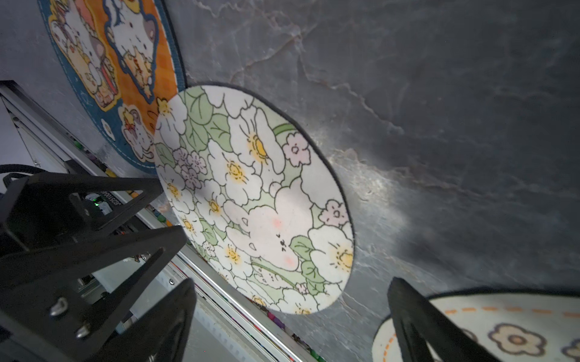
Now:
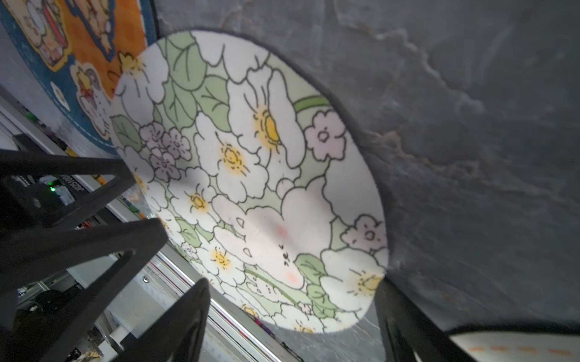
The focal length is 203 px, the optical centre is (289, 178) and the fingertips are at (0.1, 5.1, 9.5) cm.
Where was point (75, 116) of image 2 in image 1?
[119, 144]
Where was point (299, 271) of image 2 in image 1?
[294, 252]
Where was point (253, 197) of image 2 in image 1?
[253, 200]
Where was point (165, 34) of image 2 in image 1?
[190, 85]
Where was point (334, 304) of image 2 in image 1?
[322, 276]
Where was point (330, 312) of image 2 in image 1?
[320, 286]
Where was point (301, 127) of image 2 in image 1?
[280, 144]
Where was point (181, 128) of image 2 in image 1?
[198, 151]
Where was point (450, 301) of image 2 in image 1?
[412, 276]
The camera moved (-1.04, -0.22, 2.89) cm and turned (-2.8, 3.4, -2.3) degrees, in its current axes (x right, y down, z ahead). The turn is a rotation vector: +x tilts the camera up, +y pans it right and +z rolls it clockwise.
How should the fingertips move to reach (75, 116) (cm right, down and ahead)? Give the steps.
Match in image 1: (119, 144)
Lens distortion: small
Corrected for the turn = (119, 144) rotated by (2.8, -3.4, 2.3) degrees = (97, 124)
Disparity in x = 97 - 75 = 22 px
Pixels from centre = 97 - 289 = -192 px
Depth = (focal length * move right - pixels from centre * move ahead) / disparity = (203 * (-1.04) - (-192) * 2.89) / 22 = (-211.12 - (-554.88)) / 22 = 343.76 / 22 = 15.6 cm
Right of the camera ~ -16.4 cm
Down from the camera ~ -4.4 cm
Offset = (right, down, depth) - fingertips = (-16.4, -4.4, 15.6) - (0.1, 5.1, 9.5) = (-16.5, -9.5, 6.1) cm
If I closed now, would that point be between the fingertips? no
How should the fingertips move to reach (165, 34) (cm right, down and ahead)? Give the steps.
Match in image 1: (190, 85)
Lens distortion: small
Corrected for the turn = (190, 85) rotated by (2.8, -3.4, 2.3) degrees = (176, 65)
Disparity in y = 65 - 34 = 31 px
Pixels from centre = 65 - 178 = -113 px
Depth = (focal length * move down - pixels from centre * move ahead) / disparity = (203 * (-0.22) - (-113) * 2.89) / 31 = (-44.66 - (-326.57)) / 31 = 281.91 / 31 = 9.1 cm
Right of the camera ~ -5.6 cm
Down from the camera ~ -6.0 cm
Offset = (right, down, depth) - fingertips = (-5.6, -6.0, 9.1) - (0.1, 5.1, 9.5) = (-5.7, -11.1, -0.4) cm
If I closed now, would that point be between the fingertips? no
